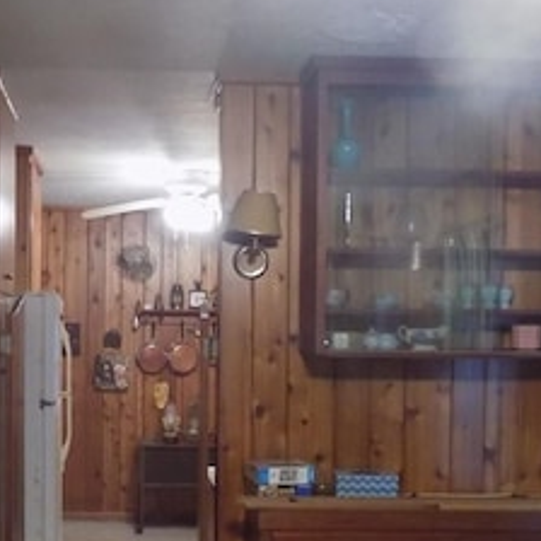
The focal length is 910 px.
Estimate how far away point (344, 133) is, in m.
3.244
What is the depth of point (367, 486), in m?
3.337
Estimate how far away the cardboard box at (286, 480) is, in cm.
331.1
